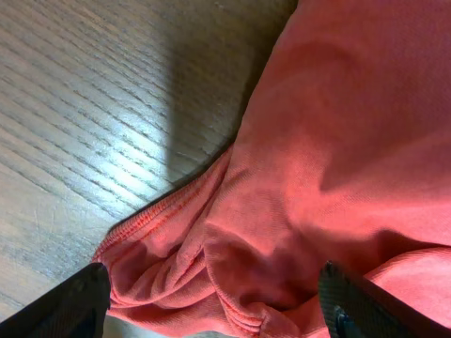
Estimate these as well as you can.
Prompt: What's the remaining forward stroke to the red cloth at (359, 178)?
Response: approx. 2.8 centimeters

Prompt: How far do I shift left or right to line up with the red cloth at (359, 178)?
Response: right 5.4 centimeters

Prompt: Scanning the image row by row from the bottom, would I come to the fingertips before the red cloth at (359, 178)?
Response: yes

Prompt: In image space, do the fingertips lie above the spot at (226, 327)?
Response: yes

